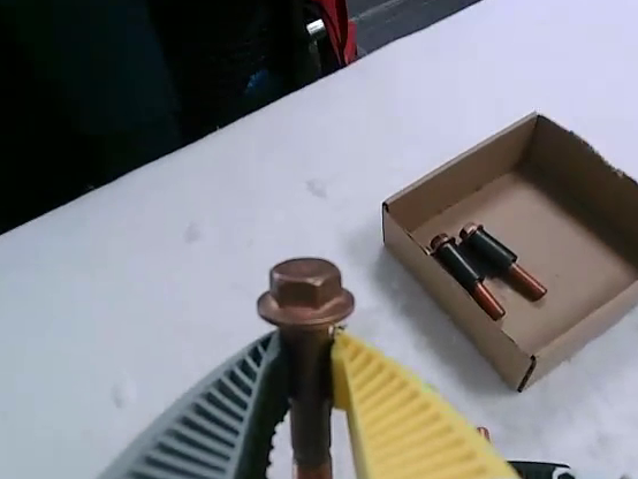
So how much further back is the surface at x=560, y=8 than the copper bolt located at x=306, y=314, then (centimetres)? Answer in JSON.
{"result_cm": 46.5}
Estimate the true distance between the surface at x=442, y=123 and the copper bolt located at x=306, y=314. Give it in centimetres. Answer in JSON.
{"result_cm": 41.7}
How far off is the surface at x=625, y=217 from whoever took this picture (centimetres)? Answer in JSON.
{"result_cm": 39.0}
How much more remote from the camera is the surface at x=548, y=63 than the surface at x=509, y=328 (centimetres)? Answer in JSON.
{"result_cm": 16.5}
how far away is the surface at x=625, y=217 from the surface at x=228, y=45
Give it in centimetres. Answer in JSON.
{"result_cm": 56.1}
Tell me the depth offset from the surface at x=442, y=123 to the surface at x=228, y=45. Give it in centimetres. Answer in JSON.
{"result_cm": 24.3}
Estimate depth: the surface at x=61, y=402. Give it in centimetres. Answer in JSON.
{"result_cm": 37.6}
